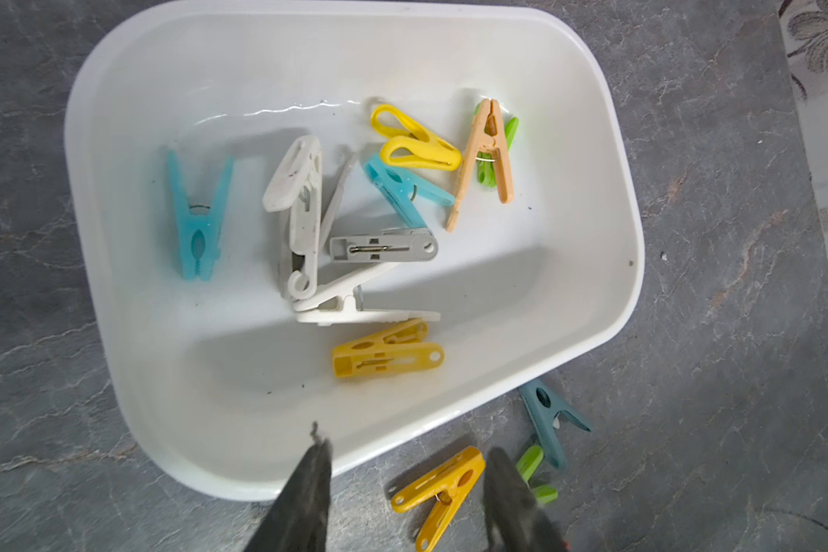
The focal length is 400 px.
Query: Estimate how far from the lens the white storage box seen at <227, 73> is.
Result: It's roughly 169 millimetres from the lens.
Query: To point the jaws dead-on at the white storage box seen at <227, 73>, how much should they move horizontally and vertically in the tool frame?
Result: Go 75 millimetres to the left and 71 millimetres up.
